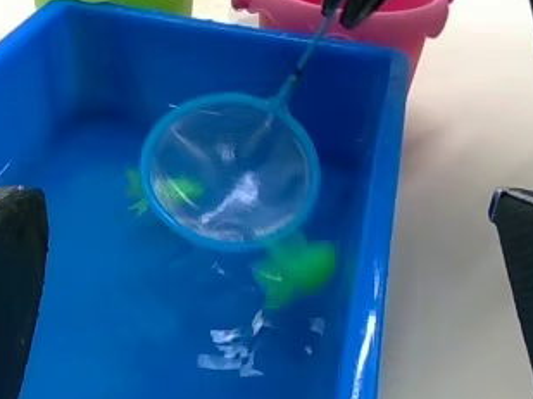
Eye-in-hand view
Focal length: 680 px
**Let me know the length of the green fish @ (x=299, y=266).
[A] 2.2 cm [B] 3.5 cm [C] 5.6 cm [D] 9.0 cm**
[B] 3.5 cm

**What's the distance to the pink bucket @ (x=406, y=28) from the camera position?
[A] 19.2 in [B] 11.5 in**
[B] 11.5 in

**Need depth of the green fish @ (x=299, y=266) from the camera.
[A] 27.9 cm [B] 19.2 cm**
[A] 27.9 cm

